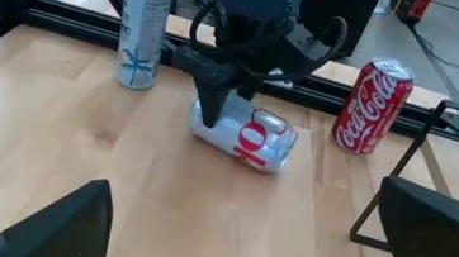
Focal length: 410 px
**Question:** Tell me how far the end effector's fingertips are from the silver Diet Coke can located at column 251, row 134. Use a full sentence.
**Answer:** The gap from the gripper tips to the silver Diet Coke can located at column 251, row 134 is around 0.353 meters.

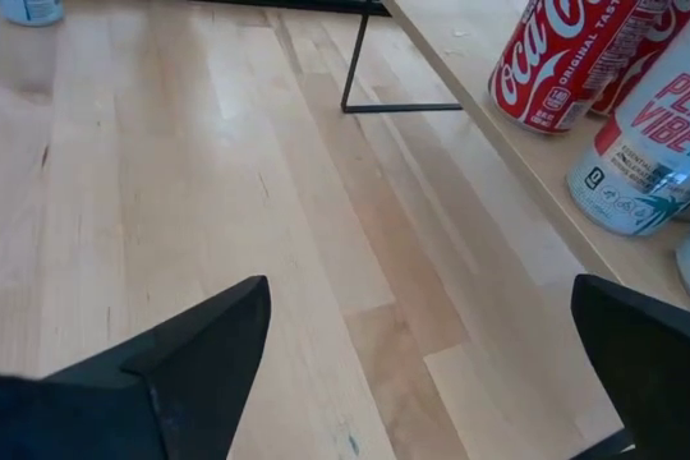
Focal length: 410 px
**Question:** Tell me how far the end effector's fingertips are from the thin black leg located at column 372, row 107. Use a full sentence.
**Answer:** The gap from the gripper tips to the thin black leg located at column 372, row 107 is around 0.417 meters.

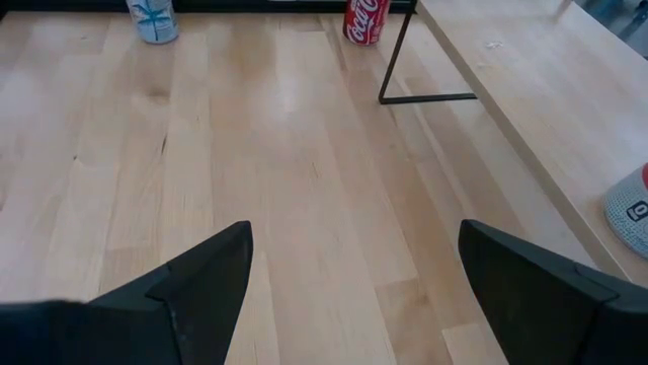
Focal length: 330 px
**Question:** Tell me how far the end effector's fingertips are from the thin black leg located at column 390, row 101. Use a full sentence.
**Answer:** The gap from the gripper tips to the thin black leg located at column 390, row 101 is around 0.378 meters.

